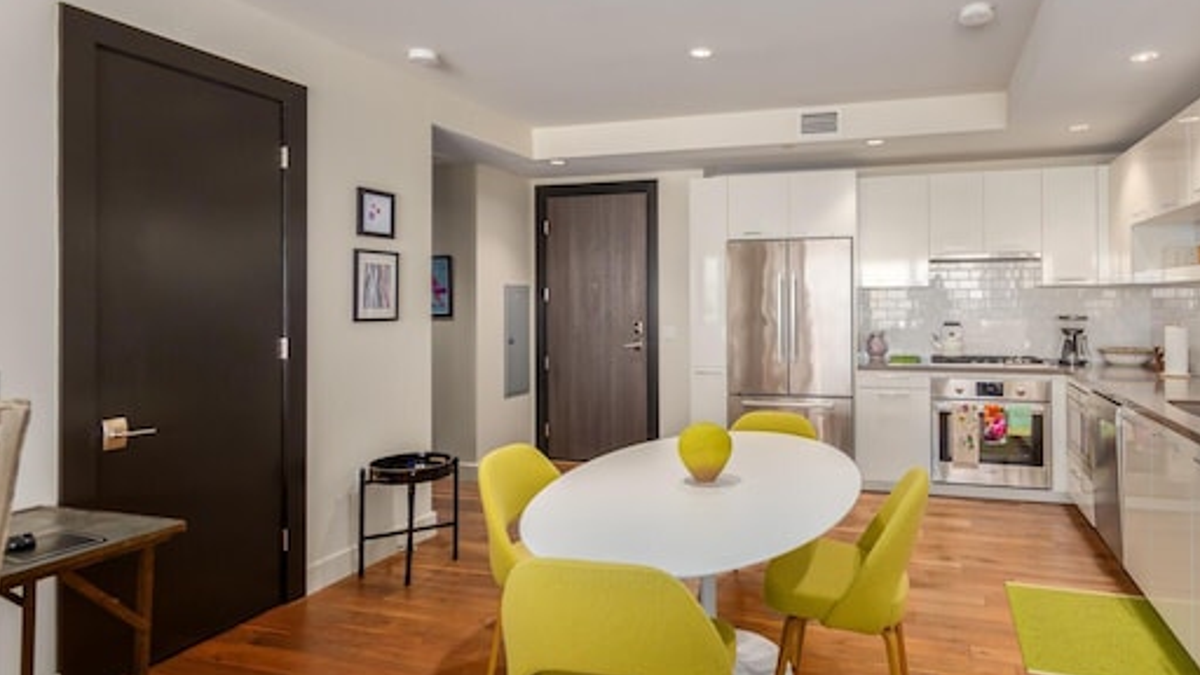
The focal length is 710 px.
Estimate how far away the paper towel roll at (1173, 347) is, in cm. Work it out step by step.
Edge pixels: (1175, 325), (1175, 377)
True span ≈ 31.2 cm
Span in the image = 377 − 325 = 52 px
Distance from the camera = focal length × true span ÷ span in the image = 710 × 31.2 ÷ 52 = 426.0 cm
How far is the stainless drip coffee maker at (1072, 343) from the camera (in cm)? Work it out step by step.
Edge pixels: (1072, 314), (1073, 366)
True span ≈ 37.2 cm
Span in the image = √((1073 − 1072)² + (366 − 314)²) = 52 px
Distance from the camera = focal length × true span ÷ span in the image = 710 × 37.2 ÷ 52 = 507.9 cm
